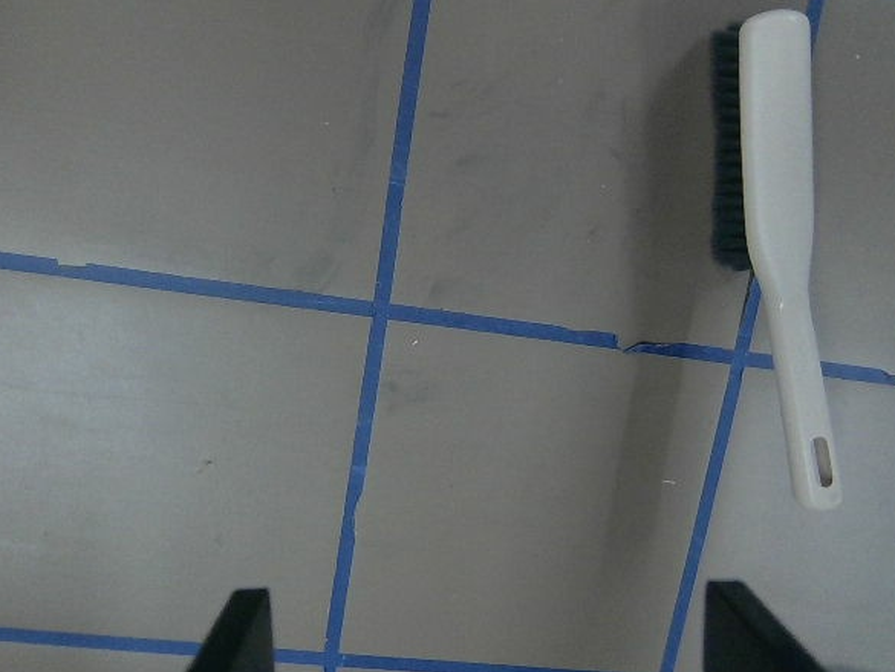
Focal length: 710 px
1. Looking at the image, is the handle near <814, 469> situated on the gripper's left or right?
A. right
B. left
A
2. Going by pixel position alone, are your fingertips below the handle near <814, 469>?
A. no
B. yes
B
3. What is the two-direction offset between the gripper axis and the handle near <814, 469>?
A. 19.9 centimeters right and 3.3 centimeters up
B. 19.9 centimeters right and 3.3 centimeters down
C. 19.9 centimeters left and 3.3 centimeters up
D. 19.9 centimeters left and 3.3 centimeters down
B
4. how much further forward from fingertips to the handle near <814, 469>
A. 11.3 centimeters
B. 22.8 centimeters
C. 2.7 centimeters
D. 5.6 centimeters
B
